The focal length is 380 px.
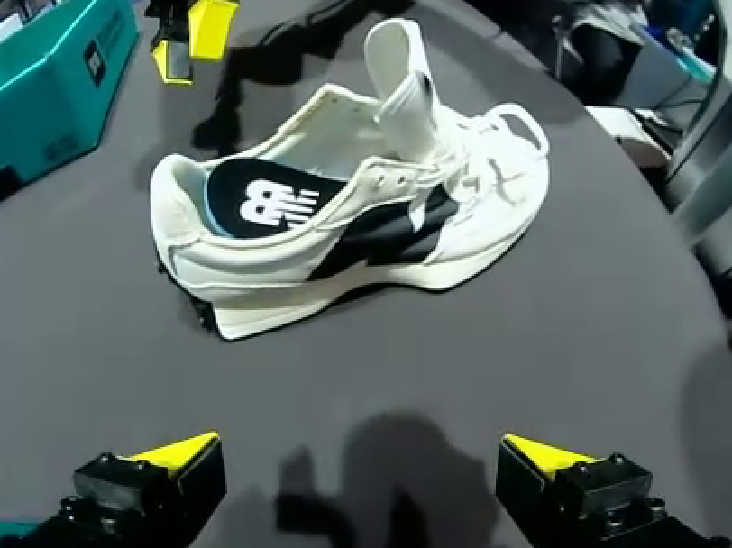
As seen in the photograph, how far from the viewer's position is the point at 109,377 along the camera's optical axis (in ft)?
0.769

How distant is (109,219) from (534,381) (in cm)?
39.4

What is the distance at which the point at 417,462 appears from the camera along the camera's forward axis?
21.7cm

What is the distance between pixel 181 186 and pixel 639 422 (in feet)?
1.143

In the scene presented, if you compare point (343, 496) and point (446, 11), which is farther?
point (446, 11)

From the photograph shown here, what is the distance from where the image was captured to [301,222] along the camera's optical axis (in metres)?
0.222

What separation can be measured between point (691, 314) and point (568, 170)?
19.6 cm

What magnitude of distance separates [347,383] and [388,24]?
0.213m

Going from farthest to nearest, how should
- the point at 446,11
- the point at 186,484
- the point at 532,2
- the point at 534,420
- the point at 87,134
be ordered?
the point at 532,2 → the point at 446,11 → the point at 87,134 → the point at 534,420 → the point at 186,484

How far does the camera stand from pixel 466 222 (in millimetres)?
244

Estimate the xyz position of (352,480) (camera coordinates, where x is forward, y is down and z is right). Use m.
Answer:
(0.211, 0.127, -0.009)

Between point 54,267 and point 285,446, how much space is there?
284 mm

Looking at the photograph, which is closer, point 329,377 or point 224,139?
point 329,377

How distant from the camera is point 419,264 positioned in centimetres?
25.3

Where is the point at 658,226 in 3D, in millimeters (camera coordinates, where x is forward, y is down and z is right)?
(320, -59, 313)

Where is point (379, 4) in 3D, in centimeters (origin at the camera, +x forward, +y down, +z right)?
(54.0, -46.9, 1.9)

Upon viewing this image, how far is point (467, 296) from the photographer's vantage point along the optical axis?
27.4 centimetres

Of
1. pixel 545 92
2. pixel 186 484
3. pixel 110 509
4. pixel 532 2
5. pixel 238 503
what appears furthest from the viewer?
pixel 532 2

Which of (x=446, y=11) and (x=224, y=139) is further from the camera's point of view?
(x=446, y=11)

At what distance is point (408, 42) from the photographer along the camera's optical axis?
0.498 ft

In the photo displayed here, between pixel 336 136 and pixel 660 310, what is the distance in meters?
0.313

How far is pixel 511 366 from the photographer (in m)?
0.248

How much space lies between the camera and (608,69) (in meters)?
0.983
